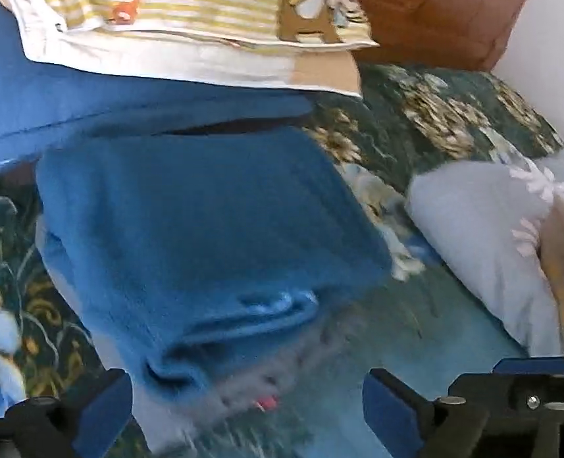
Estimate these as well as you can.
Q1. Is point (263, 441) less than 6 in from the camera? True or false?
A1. false

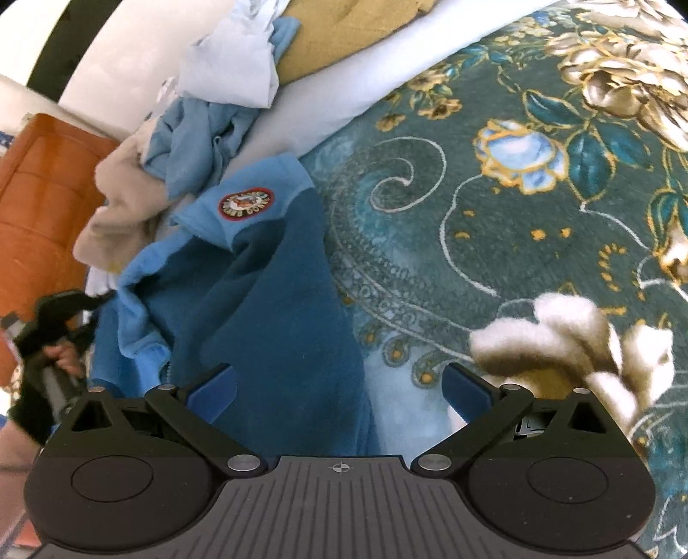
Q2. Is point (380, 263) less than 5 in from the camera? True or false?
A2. false

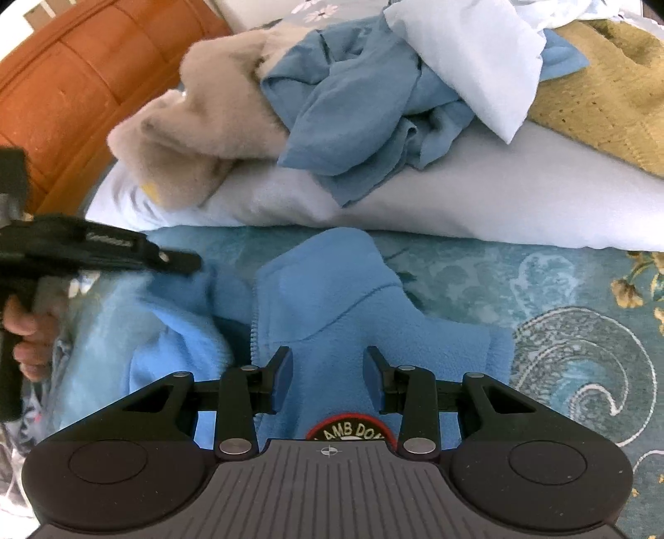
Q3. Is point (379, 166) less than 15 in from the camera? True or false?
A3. true

